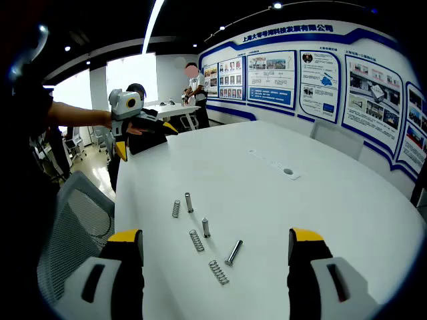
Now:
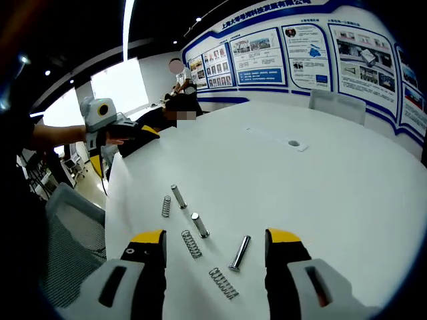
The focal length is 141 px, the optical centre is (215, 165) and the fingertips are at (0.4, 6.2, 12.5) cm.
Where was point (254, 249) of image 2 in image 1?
[244, 250]
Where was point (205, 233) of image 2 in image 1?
[208, 234]
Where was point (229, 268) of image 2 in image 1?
[225, 261]
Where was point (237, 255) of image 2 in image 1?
[231, 253]
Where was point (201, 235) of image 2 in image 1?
[204, 235]
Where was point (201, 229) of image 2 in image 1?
[206, 230]
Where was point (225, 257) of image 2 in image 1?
[221, 253]
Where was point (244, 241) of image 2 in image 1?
[237, 243]
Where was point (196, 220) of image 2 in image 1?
[205, 223]
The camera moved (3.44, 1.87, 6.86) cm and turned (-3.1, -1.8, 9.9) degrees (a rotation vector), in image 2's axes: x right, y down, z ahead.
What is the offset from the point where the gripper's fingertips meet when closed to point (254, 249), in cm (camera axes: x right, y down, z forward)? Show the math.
In image 1: (244, 250)
Lens distortion: too large to triangulate
Depth ≈ 18.0 cm
Right of the camera ≈ 5.8 cm
Down from the camera ≈ 12.7 cm
From the fingertips = (right, down, depth) - fingertips = (5.8, 12.7, 18.0) - (0.4, 6.2, 12.5) = (5.4, 6.5, 5.5) cm
Would the fingertips close on that exact spot? no
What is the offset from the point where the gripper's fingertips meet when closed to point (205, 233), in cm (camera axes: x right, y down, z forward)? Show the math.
In image 1: (208, 234)
Lens distortion: too large to triangulate
Depth ≈ 20.9 cm
Right of the camera ≈ -1.7 cm
Down from the camera ≈ 11.0 cm
From the fingertips = (right, down, depth) - fingertips = (-1.7, 11.0, 20.9) - (0.4, 6.2, 12.5) = (-2.1, 4.8, 8.4) cm
Would the fingertips close on that exact spot? no
